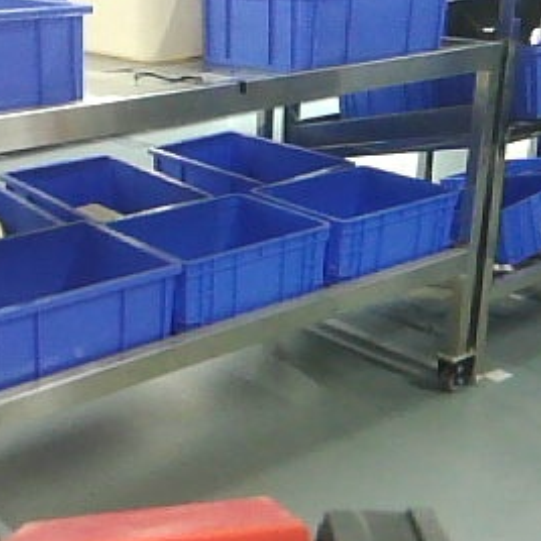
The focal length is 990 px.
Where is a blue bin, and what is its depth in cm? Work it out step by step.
Location: (287, 23)
Opposite edges: (206, 29), (445, 9)
Size in the image = sqrt((445 - 206)^2 + (29 - 9)^2) = 240 px
Real size ≈ 49.4 cm
Depth = focal length * real size / size in the image = 990 * 49.4 / 240 = 203.8 cm
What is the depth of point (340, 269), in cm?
220.2
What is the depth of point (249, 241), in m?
2.342
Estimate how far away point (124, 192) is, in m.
2.581
